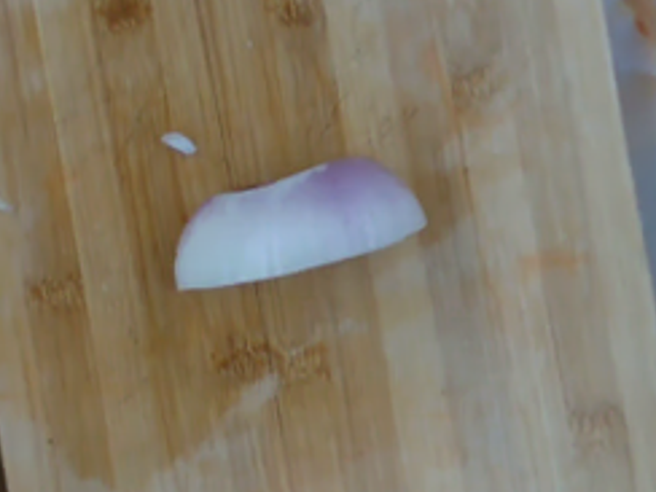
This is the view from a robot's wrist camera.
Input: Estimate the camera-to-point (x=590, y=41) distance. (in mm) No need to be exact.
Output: Point (x=590, y=41) sits about 437 mm away.
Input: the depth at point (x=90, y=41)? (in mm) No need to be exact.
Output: Roughly 423 mm from the viewpoint.
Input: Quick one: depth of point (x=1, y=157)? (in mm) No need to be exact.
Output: I'd say 422 mm.
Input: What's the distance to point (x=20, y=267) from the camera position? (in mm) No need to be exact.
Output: It's 424 mm away.
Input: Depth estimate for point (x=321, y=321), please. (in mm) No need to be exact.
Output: Its depth is about 431 mm.
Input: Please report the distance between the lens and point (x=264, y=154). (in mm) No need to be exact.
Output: I'd say 429 mm.
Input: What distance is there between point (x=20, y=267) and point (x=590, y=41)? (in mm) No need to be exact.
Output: Roughly 217 mm in a straight line.
